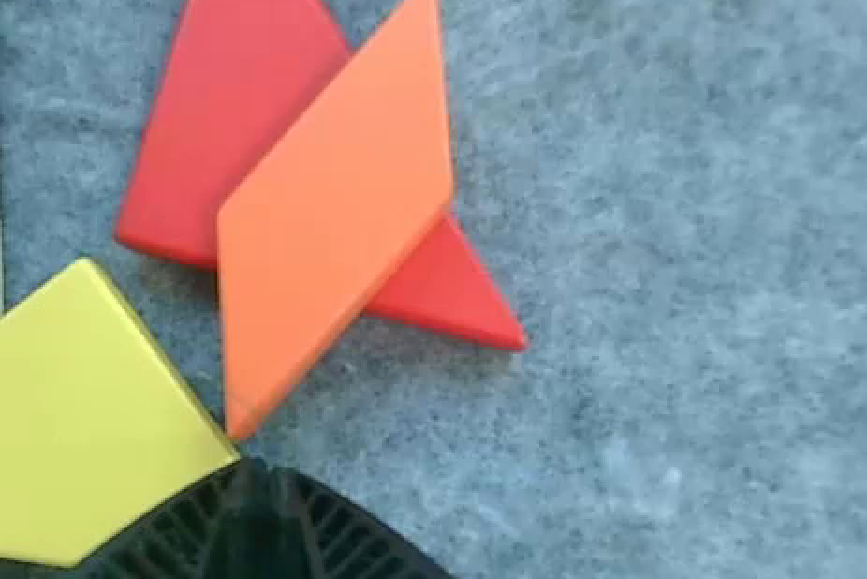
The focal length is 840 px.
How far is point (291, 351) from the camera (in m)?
0.12
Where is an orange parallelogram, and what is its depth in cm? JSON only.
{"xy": [334, 212], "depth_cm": 12.6}
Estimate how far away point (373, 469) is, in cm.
13.6
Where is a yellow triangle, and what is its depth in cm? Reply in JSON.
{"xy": [29, 437], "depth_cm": 13.3}
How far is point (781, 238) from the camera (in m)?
0.14
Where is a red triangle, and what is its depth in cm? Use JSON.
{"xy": [235, 81], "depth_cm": 13.9}
